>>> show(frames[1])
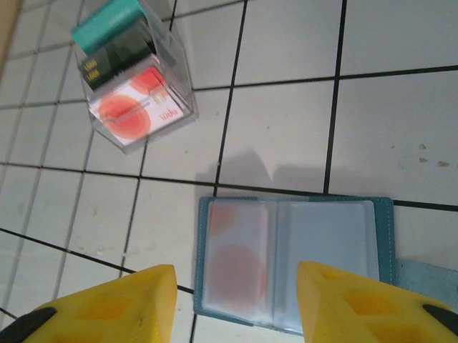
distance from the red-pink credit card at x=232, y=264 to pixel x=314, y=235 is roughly 7.2 cm
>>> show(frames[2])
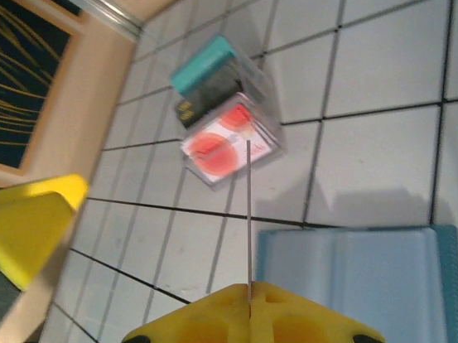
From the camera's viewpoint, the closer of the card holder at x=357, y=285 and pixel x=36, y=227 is pixel x=36, y=227.
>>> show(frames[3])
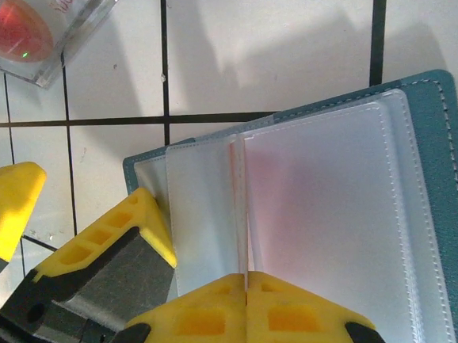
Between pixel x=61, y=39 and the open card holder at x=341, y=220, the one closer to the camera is the open card holder at x=341, y=220.
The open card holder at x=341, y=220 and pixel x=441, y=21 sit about 6.7 cm from each other.
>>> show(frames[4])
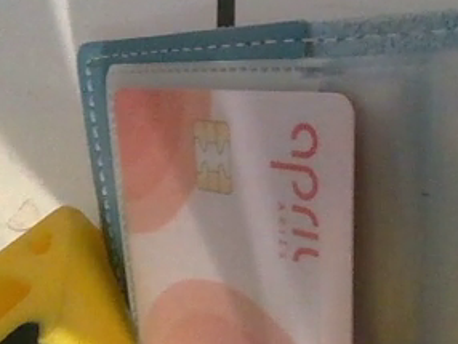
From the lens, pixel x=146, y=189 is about 11.1 cm away.
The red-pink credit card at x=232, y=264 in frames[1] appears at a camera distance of 23.6 cm.
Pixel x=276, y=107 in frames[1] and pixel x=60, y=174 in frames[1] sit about 30.9 cm from each other.
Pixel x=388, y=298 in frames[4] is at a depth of 8.6 cm.
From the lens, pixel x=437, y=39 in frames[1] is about 20.7 cm away.
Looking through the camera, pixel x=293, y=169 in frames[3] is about 11.5 cm away.
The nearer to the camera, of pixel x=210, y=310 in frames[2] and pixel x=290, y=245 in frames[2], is pixel x=210, y=310 in frames[2].
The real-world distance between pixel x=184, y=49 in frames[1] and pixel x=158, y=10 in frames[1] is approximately 8.3 cm.
